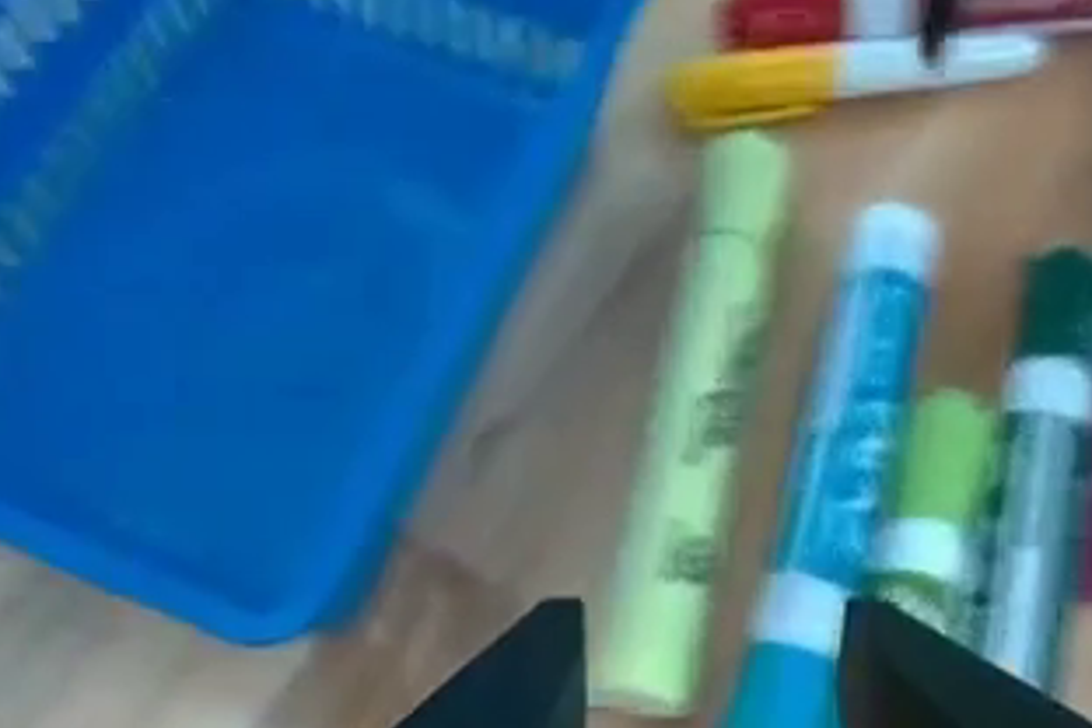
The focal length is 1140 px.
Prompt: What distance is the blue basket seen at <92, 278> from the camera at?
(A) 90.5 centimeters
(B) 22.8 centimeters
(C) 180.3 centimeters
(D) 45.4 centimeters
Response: B

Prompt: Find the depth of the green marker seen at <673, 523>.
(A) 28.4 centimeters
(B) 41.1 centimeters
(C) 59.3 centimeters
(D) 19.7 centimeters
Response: D

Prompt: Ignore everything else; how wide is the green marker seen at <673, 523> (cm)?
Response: 1.6 centimeters

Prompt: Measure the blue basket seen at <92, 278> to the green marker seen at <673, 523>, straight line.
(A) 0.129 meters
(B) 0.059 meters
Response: A

